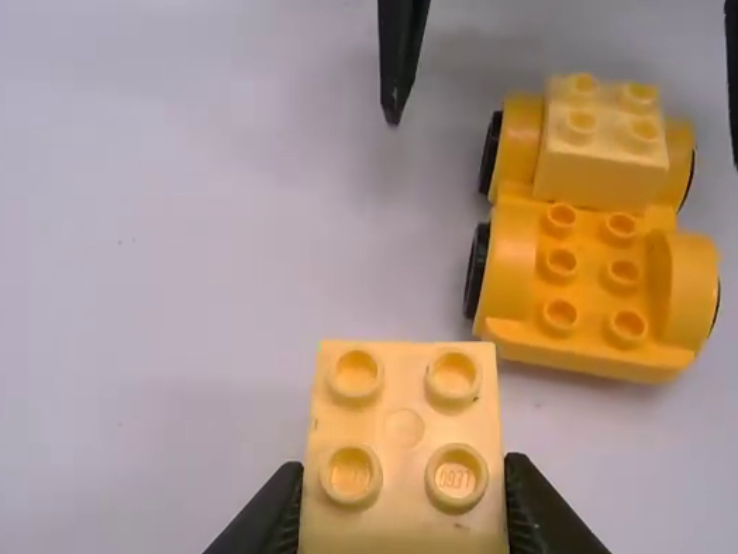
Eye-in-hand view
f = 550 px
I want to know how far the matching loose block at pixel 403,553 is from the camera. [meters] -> 0.083 meters.
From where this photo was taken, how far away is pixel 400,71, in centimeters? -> 14.8 centimeters.
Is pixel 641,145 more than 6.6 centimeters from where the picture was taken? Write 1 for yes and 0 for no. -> 1
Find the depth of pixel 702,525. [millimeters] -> 124 millimeters.
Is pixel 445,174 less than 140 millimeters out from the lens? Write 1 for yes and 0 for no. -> 0
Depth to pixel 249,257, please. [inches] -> 6.8 inches.
